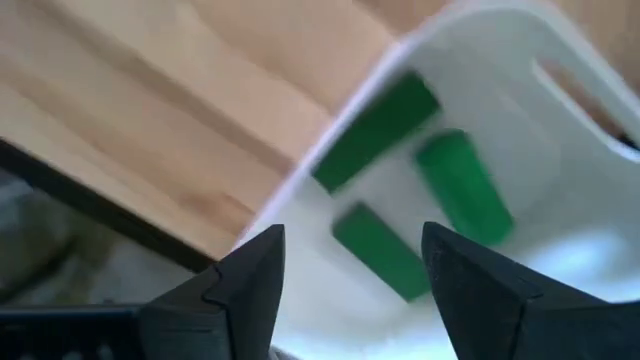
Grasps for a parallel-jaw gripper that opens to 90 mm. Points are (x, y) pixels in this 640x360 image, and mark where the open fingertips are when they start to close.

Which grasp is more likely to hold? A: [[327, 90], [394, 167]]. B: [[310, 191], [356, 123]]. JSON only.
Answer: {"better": "A", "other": "finger_hits_object"}

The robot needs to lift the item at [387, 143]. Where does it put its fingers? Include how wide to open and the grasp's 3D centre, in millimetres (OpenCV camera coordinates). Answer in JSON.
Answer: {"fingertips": [[336, 93], [394, 160]], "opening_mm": 51, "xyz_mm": [23, -29, 179]}

